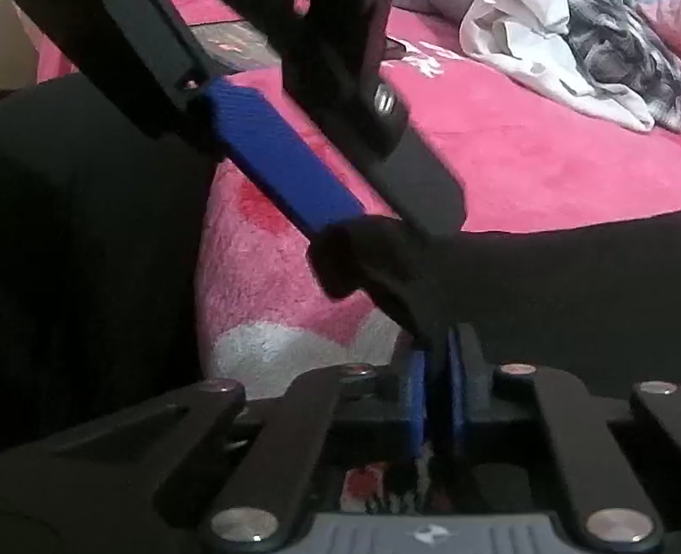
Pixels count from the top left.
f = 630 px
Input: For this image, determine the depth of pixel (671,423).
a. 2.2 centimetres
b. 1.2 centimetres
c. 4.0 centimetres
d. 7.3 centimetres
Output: d.
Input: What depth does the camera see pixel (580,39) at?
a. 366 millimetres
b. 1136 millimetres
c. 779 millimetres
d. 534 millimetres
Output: d.
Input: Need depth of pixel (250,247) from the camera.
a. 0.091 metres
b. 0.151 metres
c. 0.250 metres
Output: c.
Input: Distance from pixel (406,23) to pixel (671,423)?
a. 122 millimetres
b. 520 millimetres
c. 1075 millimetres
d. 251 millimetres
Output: b.
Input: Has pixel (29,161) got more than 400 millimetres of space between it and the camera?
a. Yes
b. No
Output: b.
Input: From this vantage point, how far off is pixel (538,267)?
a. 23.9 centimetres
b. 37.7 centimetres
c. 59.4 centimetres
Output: a.
